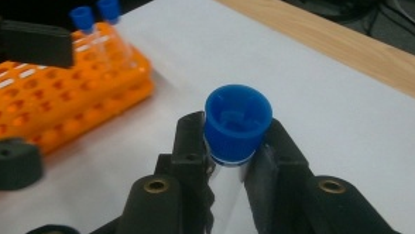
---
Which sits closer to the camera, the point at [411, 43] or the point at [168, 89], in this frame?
point at [168, 89]
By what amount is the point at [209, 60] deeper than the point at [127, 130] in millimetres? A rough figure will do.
69
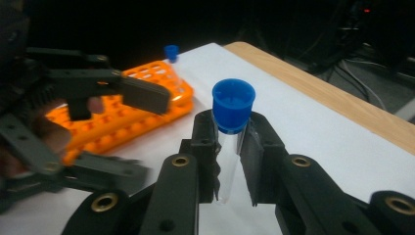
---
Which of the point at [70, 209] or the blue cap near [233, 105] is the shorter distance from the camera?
blue cap near [233, 105]
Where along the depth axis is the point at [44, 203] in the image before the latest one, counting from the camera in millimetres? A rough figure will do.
267
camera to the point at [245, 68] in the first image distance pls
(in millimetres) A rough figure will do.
373
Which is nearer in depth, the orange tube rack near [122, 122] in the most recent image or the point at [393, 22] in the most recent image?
orange tube rack near [122, 122] in the most recent image
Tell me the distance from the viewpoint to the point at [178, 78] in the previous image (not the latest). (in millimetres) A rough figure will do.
369
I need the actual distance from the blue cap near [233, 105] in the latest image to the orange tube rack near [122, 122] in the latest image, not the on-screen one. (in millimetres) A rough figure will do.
249
